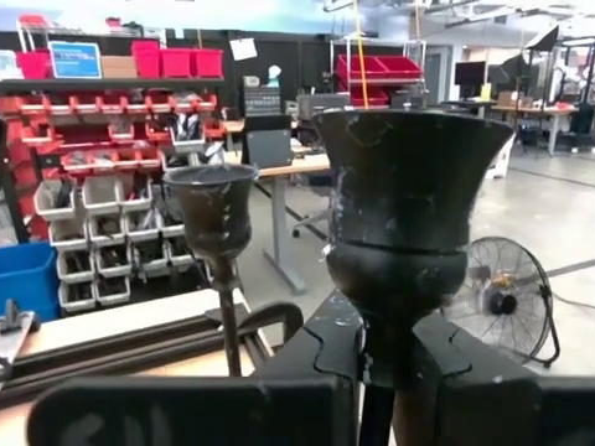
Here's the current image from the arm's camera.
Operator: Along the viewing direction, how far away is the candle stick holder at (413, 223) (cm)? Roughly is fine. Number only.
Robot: 7
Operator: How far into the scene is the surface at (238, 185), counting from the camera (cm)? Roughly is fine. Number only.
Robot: 14
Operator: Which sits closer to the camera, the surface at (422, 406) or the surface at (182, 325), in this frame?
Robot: surface at (422, 406)
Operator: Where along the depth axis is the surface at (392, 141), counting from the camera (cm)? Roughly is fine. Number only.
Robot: 7
